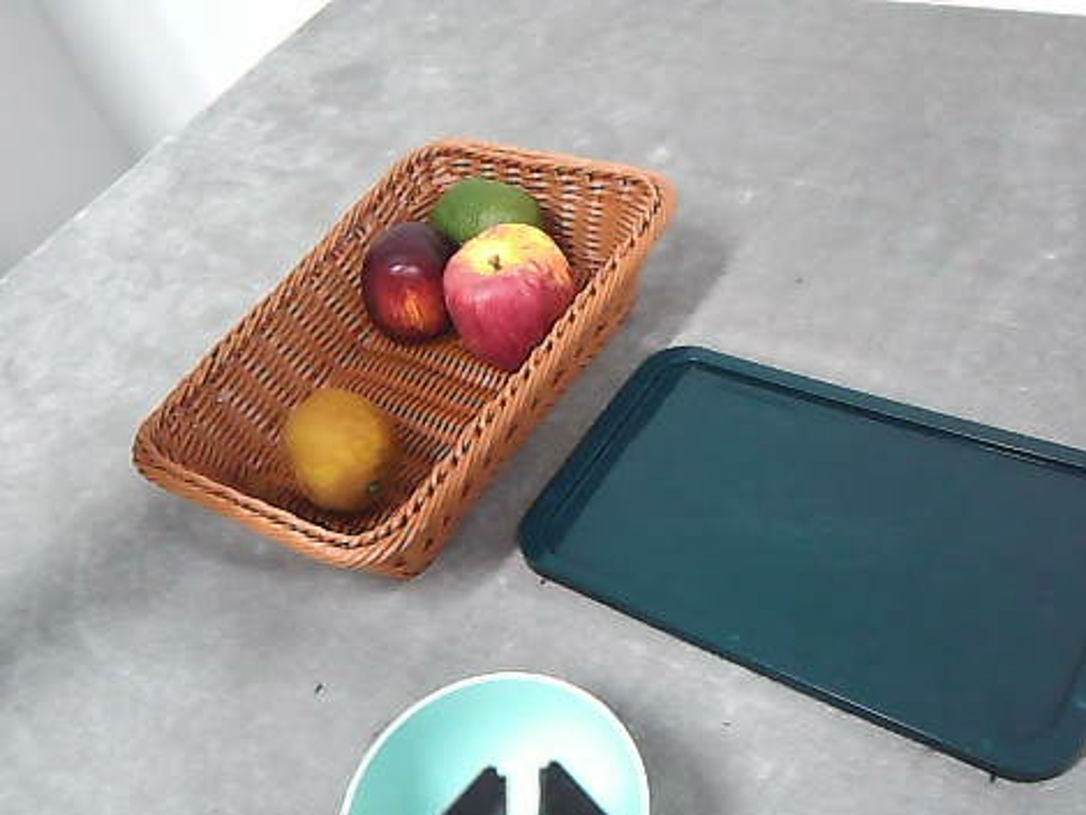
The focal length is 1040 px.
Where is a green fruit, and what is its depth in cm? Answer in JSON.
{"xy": [488, 208], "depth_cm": 60.7}
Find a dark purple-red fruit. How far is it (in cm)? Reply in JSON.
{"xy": [403, 278], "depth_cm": 59.4}
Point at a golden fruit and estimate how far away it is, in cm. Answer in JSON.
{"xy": [340, 446], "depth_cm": 54.5}
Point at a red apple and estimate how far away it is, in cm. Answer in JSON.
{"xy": [504, 292], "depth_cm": 54.7}
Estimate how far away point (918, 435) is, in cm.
50.7
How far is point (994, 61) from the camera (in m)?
0.668
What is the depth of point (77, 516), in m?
0.632
